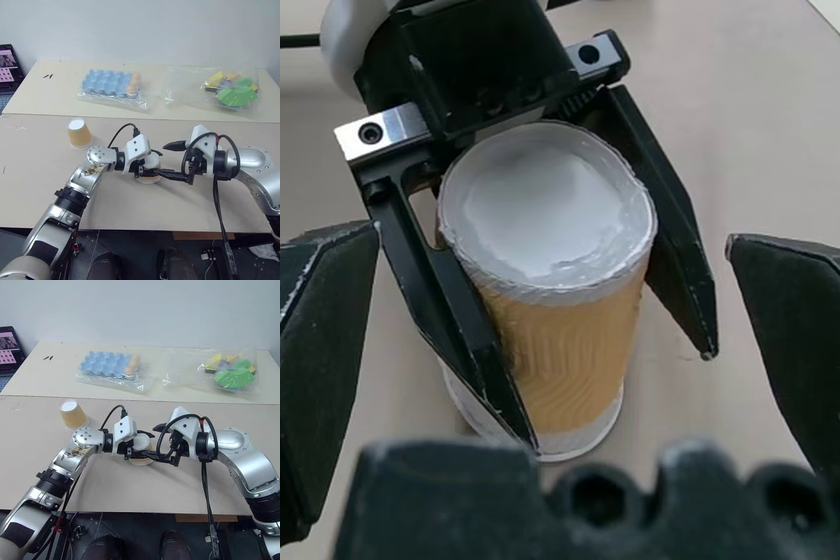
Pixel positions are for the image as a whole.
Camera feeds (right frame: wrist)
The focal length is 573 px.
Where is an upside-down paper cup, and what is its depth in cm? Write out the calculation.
Position in the image: (544, 285)
Endpoints: (491, 314), (651, 245)
Size in pixels = sqrt((651 - 491)**2 + (314 - 245)**2) = 174 px
Physical size ~ 4.0 cm
Distance = focal length * physical size / size in pixels = 573 * 4.0 / 174 = 13.2 cm
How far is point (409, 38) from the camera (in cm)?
13.4
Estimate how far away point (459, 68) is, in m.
0.135
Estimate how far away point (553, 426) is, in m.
0.162
